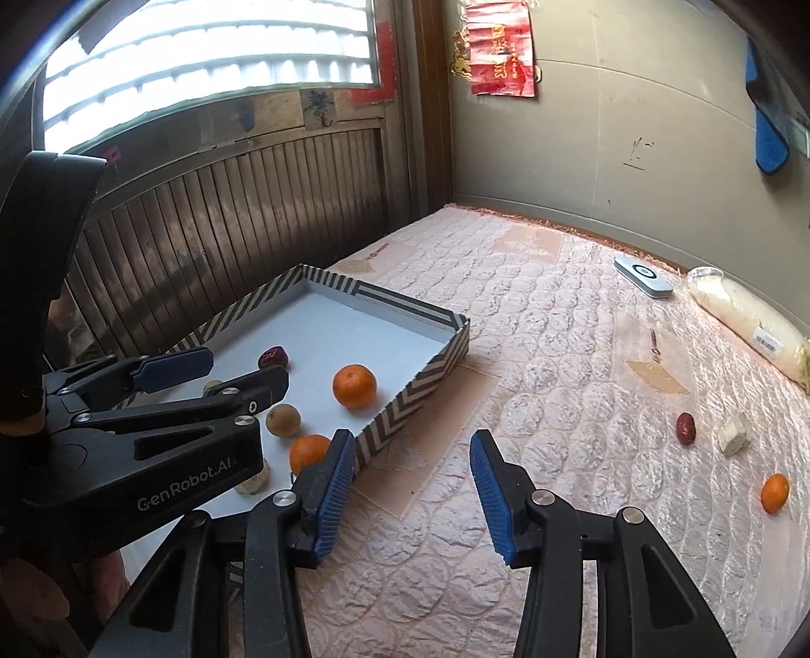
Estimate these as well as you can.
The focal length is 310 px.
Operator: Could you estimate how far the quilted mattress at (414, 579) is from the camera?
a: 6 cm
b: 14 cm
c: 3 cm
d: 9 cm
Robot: b
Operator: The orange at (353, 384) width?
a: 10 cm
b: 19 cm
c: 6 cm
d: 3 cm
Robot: d
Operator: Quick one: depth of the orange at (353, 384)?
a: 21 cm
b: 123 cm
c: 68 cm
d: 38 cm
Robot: a
